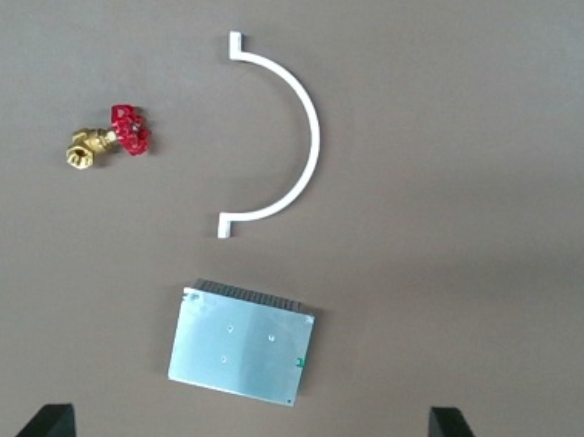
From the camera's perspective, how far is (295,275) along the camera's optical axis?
0.617 meters

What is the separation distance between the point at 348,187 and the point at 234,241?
128 mm

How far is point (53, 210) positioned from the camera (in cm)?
61.5

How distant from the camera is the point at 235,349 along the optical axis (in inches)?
23.36

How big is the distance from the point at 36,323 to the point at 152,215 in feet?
0.575

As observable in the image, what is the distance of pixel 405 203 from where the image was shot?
1.969 feet

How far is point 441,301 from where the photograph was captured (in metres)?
0.617

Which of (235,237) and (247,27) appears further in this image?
(235,237)

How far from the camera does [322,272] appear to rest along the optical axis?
61.5 centimetres

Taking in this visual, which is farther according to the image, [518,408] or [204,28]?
[518,408]

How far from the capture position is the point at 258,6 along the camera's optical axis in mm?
572

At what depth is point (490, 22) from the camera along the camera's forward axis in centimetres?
56.8

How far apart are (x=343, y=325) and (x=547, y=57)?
331mm

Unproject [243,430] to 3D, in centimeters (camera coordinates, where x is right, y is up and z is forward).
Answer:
(-5.3, -22.9, 64.8)

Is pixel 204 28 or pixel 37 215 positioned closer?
pixel 204 28

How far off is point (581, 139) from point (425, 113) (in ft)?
0.509

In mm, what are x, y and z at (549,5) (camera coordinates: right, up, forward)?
(244, 202, 563)

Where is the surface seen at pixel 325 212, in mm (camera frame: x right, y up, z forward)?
(33, 6, 605)

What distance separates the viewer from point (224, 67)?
583 mm

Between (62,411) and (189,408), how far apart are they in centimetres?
52.5

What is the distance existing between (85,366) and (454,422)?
1.890ft
